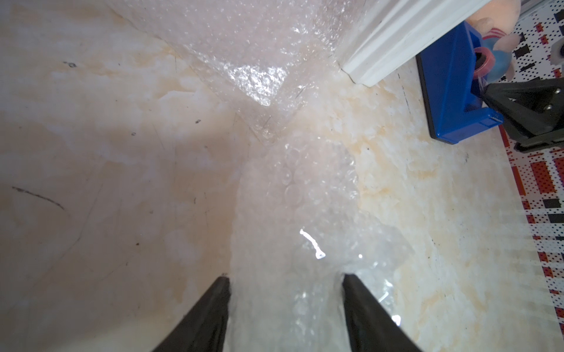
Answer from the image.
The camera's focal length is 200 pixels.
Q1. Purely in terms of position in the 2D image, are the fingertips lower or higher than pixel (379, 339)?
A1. Higher

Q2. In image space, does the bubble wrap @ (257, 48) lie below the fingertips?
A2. No

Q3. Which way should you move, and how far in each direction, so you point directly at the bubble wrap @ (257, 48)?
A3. Left: 21 millimetres, then up: 101 millimetres

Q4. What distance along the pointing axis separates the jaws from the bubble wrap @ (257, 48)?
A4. 118 millimetres

